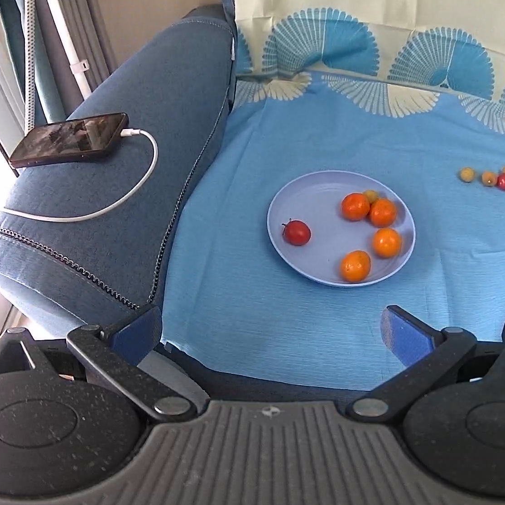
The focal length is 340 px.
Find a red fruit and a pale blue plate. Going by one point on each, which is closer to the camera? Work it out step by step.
Red fruit: pixel (295, 232), depth: about 42.1 cm
Pale blue plate: pixel (306, 205), depth: about 46.9 cm
Depths: 42.1 < 46.9
Answer: red fruit
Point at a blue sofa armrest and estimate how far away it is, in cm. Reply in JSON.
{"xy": [125, 214], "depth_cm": 32.6}
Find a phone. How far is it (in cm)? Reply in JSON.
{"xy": [70, 141], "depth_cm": 32.9}
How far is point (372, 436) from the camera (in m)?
0.051
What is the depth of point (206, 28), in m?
0.619
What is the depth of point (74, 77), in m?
0.689
